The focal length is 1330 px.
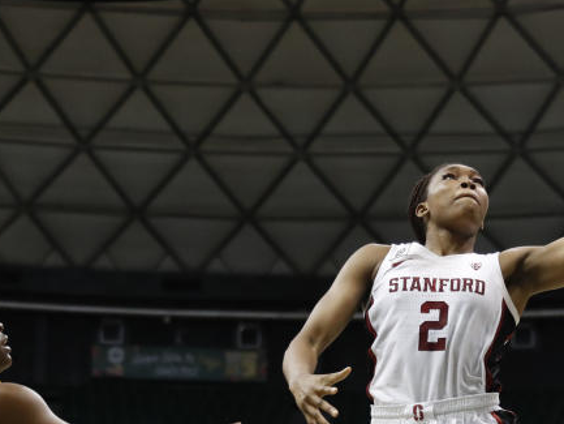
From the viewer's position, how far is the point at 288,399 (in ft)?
117

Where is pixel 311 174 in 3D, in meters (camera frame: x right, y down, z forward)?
(0.71, -0.90, 32.16)

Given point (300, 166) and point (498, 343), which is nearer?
point (498, 343)

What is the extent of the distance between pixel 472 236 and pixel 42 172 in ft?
89.1

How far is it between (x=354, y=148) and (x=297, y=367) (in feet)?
87.6

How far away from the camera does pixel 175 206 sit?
33.1 meters

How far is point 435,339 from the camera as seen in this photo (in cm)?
520

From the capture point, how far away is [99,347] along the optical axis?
117ft

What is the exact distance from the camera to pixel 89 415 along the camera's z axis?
3454 cm

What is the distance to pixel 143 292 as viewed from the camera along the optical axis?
115ft

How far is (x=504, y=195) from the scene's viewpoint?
32.2m

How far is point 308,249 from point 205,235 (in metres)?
2.65

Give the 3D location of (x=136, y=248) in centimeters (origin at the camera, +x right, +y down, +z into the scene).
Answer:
(-376, 94, 3425)

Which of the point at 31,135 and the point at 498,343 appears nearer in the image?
the point at 498,343

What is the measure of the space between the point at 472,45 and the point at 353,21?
2.62 metres

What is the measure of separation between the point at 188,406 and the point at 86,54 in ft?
35.1

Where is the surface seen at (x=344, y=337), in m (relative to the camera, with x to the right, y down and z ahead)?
(1.71, 3.44, 36.79)

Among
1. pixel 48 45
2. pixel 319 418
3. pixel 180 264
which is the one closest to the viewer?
pixel 319 418

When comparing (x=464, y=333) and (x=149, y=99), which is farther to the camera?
(x=149, y=99)

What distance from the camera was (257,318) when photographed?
36508 millimetres

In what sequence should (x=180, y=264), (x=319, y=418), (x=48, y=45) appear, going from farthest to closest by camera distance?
(x=180, y=264) → (x=48, y=45) → (x=319, y=418)

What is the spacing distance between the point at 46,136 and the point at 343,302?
26.3 metres

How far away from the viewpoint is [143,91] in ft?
99.7
